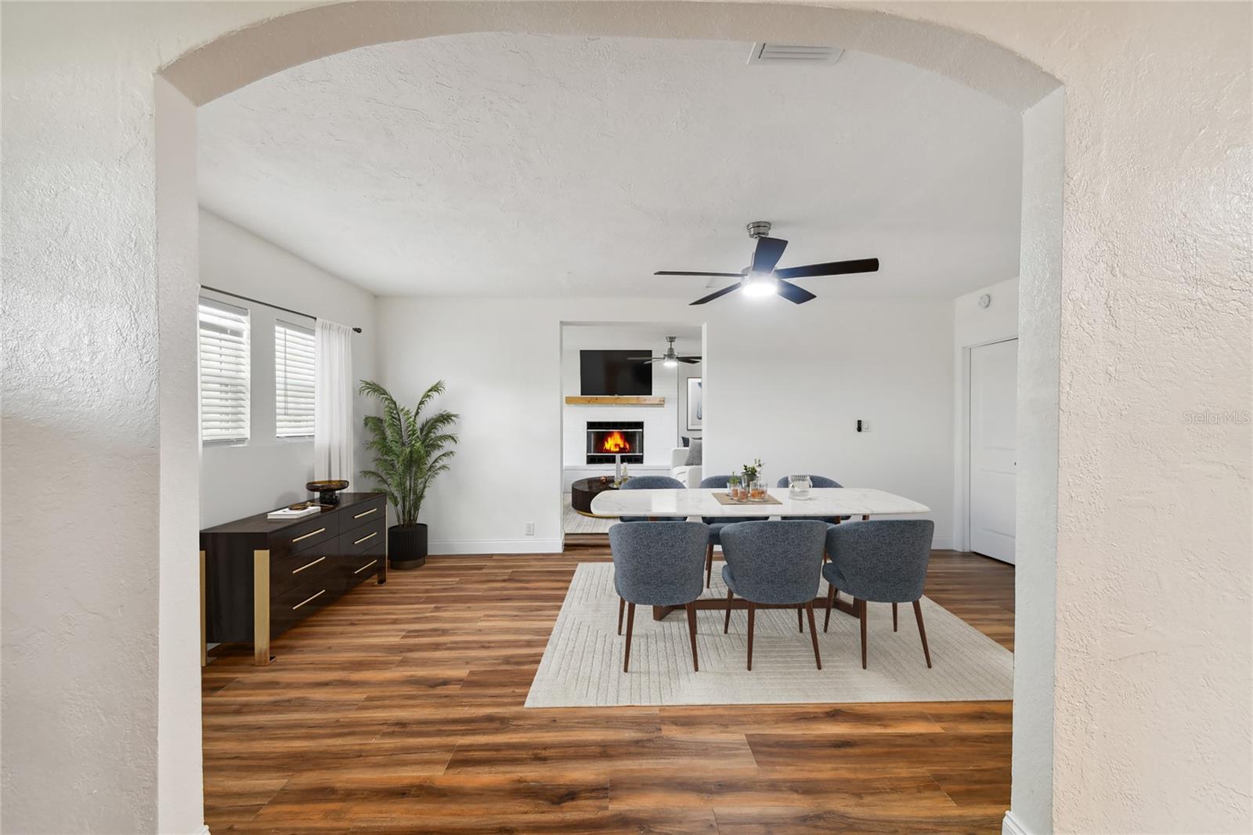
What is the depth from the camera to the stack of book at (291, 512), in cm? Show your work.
Edges: (267, 518), (323, 506)
Physical span parallel to the image plane ≈ 36.5 cm
Span in pixels = sqrt((323 - 267)^2 + (518 - 506)^2) = 57 px
Focal length ≈ 510 px
Depth = focal length * physical span / span in pixels = 510 * 36.5 / 57 = 326.6 cm
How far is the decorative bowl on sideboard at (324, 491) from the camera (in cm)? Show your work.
Edges: (306, 484), (348, 484)
Physical span parallel to the image plane ≈ 30.7 cm
Span in pixels = 348 - 306 = 42 px
Depth = focal length * physical span / span in pixels = 510 * 30.7 / 42 = 372.8 cm
